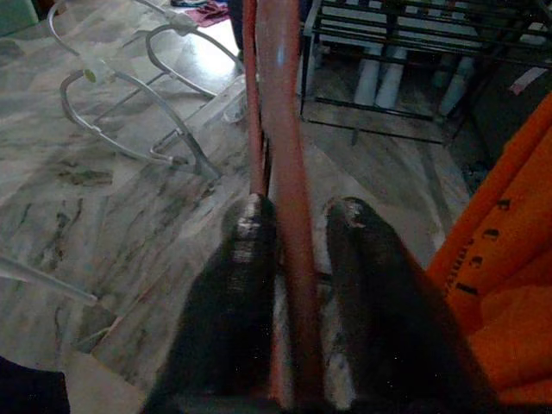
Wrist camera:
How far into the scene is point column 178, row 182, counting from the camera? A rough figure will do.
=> 101 centimetres
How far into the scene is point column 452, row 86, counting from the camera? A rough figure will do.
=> 122 centimetres
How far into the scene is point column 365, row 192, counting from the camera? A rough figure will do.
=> 103 centimetres
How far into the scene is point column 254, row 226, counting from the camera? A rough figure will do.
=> 8 centimetres
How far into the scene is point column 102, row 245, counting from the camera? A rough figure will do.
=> 87 centimetres
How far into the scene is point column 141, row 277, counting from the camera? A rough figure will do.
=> 83 centimetres
